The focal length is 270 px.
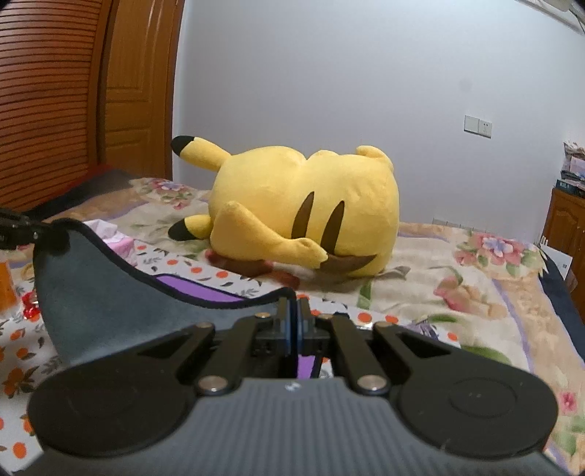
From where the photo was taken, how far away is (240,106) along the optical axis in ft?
5.100

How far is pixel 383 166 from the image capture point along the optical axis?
472mm

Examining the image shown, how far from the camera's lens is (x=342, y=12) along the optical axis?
114.6 cm

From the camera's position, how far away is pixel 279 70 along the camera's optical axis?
139.7cm

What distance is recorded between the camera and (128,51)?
3.716ft

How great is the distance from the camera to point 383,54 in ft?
3.863

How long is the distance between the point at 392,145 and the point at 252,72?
0.963 metres

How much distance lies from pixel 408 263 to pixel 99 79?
1141 mm

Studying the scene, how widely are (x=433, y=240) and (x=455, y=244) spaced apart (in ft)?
0.224

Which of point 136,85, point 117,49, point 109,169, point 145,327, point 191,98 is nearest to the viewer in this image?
point 145,327

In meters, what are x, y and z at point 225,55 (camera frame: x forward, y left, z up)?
(1.457, 0.457, 1.226)

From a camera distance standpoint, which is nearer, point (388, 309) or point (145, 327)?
point (145, 327)

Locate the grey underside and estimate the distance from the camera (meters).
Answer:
(110, 293), 0.183 meters

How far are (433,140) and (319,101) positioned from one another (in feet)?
2.201

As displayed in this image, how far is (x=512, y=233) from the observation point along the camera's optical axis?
4.033 feet

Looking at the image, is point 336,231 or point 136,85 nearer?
point 336,231

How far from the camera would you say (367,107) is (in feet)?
4.338

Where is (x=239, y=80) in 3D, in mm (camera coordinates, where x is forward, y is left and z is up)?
(1495, 348, 1014)
